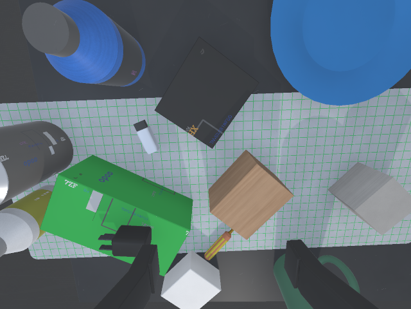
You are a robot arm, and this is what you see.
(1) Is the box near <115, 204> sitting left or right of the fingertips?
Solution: Left!
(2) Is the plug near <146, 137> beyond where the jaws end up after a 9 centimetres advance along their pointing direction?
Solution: Yes
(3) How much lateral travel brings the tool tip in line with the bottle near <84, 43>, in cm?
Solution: 9.9 centimetres to the left to line up with the bottle near <84, 43>.
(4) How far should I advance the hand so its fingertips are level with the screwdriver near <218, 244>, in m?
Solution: About 0.173 metres, forward only.
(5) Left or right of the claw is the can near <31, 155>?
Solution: Should be left.
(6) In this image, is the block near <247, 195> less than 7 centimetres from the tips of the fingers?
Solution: No
